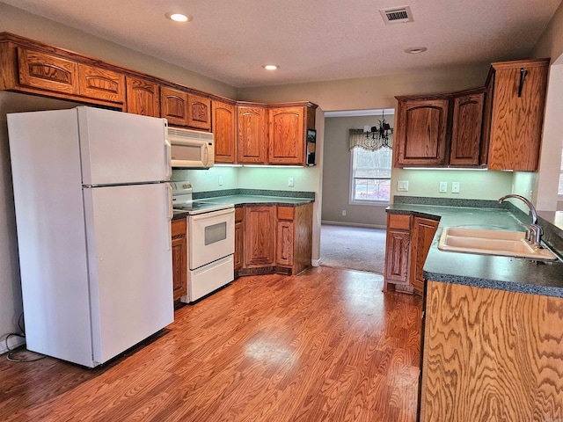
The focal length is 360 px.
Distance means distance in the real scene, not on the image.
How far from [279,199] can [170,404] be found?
2961 mm

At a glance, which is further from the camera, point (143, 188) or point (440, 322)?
point (143, 188)

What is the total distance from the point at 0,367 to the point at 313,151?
11.8 ft

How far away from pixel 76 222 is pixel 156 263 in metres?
0.65

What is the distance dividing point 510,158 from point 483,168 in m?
0.73

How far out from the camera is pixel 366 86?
421 centimetres

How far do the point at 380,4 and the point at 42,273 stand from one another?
282 centimetres

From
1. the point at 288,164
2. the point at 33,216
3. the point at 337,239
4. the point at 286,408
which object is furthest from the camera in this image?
the point at 337,239

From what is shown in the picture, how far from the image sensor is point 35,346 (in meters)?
2.49

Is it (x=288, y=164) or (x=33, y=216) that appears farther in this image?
(x=288, y=164)

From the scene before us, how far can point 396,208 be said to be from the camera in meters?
3.72

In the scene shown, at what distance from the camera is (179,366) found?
238cm

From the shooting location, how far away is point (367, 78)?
4191 millimetres

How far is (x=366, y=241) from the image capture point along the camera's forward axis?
6.44 m

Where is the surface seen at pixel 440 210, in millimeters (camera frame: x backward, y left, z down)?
(-3592, -1584, -4)

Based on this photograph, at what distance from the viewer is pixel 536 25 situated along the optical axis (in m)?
2.63

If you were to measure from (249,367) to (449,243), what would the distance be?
1.53m

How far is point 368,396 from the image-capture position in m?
2.10

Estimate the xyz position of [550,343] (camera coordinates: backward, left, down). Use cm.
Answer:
(-137, -102, 50)

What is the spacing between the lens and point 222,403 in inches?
79.4

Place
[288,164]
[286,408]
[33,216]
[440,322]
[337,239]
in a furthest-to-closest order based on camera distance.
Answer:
[337,239]
[288,164]
[33,216]
[286,408]
[440,322]

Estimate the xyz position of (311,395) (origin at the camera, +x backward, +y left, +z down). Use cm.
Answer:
(-210, -18, 108)

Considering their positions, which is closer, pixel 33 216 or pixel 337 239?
pixel 33 216
